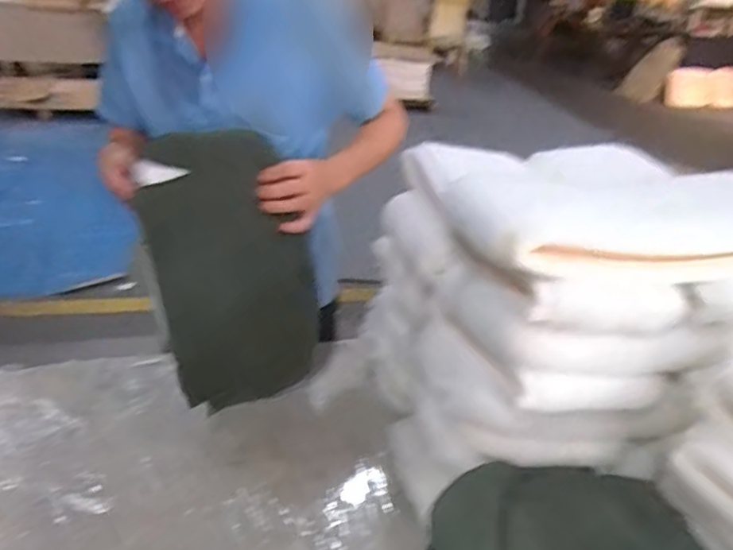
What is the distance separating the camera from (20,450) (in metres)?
0.90

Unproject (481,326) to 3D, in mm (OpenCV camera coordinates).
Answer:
(133, 60, 700)

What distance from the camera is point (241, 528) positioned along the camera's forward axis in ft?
2.71

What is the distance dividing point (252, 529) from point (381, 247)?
1.530ft

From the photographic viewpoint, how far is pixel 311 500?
34.80 inches

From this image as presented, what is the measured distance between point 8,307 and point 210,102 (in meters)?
2.06

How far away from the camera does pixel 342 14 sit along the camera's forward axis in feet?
3.13

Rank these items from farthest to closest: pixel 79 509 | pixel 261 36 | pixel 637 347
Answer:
1. pixel 261 36
2. pixel 79 509
3. pixel 637 347

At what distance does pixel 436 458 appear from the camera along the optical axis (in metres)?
0.81

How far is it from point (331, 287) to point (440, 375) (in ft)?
1.72

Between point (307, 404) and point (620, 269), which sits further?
point (307, 404)

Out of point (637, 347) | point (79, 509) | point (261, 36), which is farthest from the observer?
point (261, 36)

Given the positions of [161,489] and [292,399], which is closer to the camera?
[161,489]

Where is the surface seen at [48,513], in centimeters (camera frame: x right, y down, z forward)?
(-42.7, 32.0, 81.0)

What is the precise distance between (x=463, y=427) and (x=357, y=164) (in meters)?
0.48

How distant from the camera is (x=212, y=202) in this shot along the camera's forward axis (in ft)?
2.81

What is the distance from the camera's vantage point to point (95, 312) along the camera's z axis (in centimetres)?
270.0

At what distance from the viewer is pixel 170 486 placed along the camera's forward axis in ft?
2.88

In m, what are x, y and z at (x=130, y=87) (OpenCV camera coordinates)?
(-0.447, -0.355, 1.144)

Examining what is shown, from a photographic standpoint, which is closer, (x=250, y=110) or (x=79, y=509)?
(x=79, y=509)

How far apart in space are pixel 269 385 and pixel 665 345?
0.62m

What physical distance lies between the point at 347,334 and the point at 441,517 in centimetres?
60.4

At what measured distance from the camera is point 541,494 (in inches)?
26.55
